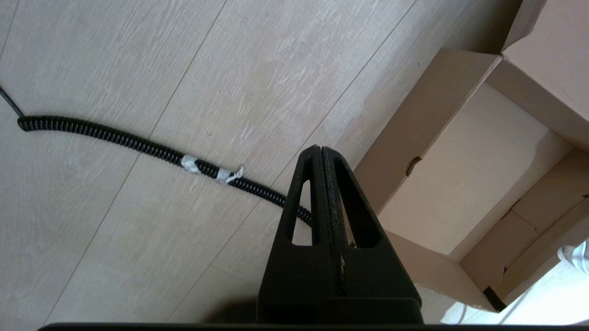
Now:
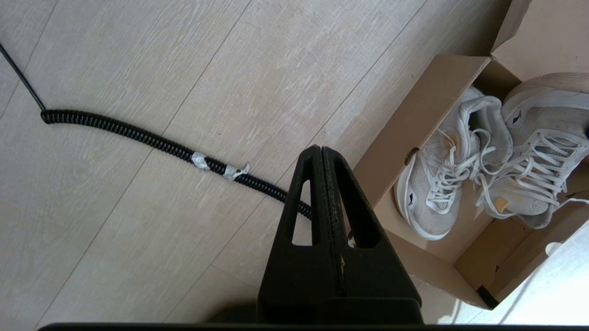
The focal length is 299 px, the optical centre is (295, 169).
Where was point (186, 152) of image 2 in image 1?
[175, 155]
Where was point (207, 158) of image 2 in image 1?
[198, 161]
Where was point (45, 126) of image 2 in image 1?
[25, 133]
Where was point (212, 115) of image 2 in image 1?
[200, 114]
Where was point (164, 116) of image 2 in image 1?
[150, 117]
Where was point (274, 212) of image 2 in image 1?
[273, 212]
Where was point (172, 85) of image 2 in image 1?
[155, 84]
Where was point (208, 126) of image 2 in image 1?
[197, 126]
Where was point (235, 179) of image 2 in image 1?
[229, 183]
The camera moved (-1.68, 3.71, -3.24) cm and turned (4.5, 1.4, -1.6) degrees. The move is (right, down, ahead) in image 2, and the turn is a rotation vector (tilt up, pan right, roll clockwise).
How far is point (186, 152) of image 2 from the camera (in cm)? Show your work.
In image 1: (175, 155)
Lens distortion: small
Without the rotation = (175, 155) rotated by (-4.5, -1.4, 1.6) degrees = (167, 175)
Shift in y = 175 − 152 = 23 px
Pixels from centre = 175 − 169 = 6 px
Depth = (focal length × move down − pixels from centre × move ahead) ÷ shift = (299 × 3.71 − 6 × (-3.24)) ÷ 23 = (1109.29 − (-19.44)) ÷ 23 = 1128.73 ÷ 23 = 49.1 cm
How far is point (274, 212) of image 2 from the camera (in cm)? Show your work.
In image 1: (273, 212)
Lens distortion: small
Without the rotation = (273, 212) rotated by (-4.5, -1.4, 1.6) degrees = (264, 236)
Shift in y = 236 − 212 = 24 px
Pixels from centre = 236 − 169 = 67 px
Depth = (focal length × move down − pixels from centre × move ahead) ÷ shift = (299 × 3.71 − 67 × (-3.24)) ÷ 24 = (1109.29 − (-217.08)) ÷ 24 = 1326.37 ÷ 24 = 55.3 cm
